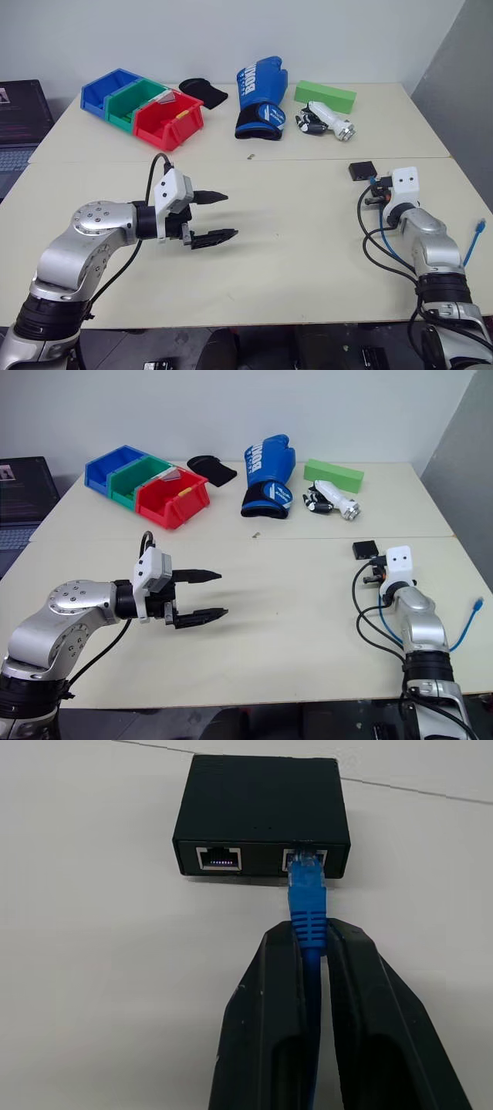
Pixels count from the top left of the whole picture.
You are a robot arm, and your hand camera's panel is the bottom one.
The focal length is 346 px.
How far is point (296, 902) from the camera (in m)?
0.10
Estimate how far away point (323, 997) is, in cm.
10.0
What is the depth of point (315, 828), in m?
0.12
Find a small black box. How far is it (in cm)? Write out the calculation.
Pixel: (262, 797)
Edge pixels: (178, 815), (346, 820)
Span in pixels = √((346 − 178)² + (820 − 815)²) = 168 px
Actual span ≈ 5.8 cm
Depth = focal length × actual span ÷ span in pixels = 346 × 5.8 ÷ 168 = 11.9 cm
